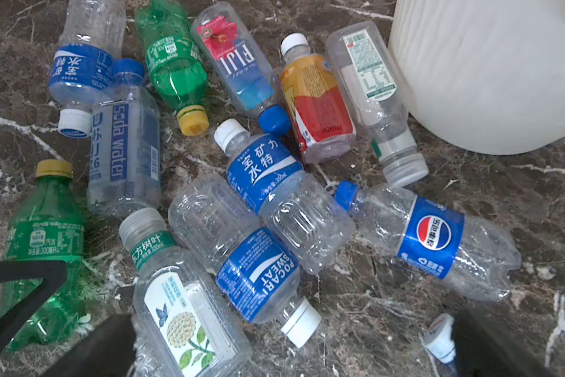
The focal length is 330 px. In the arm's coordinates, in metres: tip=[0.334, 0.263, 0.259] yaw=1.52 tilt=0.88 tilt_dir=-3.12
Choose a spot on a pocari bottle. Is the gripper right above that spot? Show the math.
Pocari bottle: pixel (252, 272)
Spot straight below the gripper: (310, 304)
Error right in the picture ≈ -0.046 m
Error up in the picture ≈ 0.023 m
Picture right, in the arm's axes = (cos(yaw), sin(yaw)) = (cos(1.52), sin(1.52)) = (0.051, 0.999)
Picture up, in the arm's axes = (-sin(yaw), cos(yaw)) = (-0.999, 0.051)
Move = error right * picture right + error up * picture up = -0.046 * (0.051, 0.999) + 0.023 * (-0.999, 0.051) = (-0.025, -0.045) m
Goal = tip + move = (0.334, 0.263) + (-0.025, -0.045) = (0.309, 0.218) m
Length of the move = sqrt((-0.025)^2 + (-0.045)^2) = 0.051 m
Lined up (within 0.02 m)? 0.051 >= 0.02, so no
